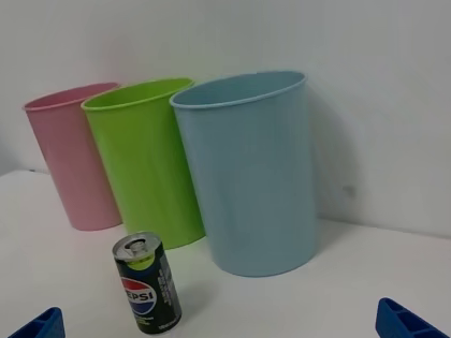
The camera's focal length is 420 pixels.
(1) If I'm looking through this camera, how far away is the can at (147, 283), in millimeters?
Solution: 434
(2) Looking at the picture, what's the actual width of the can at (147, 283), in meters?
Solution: 0.050
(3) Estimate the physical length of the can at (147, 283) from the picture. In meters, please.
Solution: 0.114
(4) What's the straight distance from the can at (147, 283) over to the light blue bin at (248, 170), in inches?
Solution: 6.4
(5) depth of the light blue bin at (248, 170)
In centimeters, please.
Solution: 47.0
